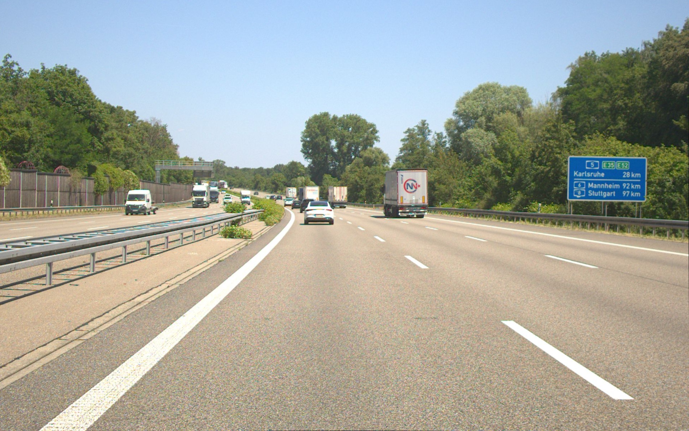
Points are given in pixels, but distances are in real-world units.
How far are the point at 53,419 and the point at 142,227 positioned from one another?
76.6 ft

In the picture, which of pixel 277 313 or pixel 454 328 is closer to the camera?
pixel 454 328

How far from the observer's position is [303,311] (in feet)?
54.7

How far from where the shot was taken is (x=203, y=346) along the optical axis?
1264cm

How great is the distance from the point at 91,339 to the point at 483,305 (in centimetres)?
621

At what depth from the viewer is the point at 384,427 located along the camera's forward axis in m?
8.24

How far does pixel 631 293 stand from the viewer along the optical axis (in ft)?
63.9

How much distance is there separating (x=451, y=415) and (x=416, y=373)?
215 centimetres

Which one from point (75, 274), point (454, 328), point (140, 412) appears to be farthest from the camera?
point (75, 274)

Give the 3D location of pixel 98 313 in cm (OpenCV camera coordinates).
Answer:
(-323, 135, 1634)

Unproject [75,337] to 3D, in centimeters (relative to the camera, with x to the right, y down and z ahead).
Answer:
(-297, 140, 1368)

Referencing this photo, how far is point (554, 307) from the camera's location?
56.4 feet

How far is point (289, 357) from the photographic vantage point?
38.9 feet

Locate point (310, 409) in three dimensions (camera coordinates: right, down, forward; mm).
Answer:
(-229, 1439, 8961)

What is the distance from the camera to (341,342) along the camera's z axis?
13.2 m

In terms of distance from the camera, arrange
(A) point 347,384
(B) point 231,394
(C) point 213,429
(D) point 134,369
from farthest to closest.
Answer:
(D) point 134,369 → (A) point 347,384 → (B) point 231,394 → (C) point 213,429

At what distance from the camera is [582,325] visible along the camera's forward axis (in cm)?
1479

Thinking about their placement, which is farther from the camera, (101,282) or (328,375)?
(101,282)

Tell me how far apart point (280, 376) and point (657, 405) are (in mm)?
3173

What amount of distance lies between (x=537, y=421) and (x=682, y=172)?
57.7 metres

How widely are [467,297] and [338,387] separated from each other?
29.8ft

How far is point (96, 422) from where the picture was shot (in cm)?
840

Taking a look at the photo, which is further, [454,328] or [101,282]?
[101,282]
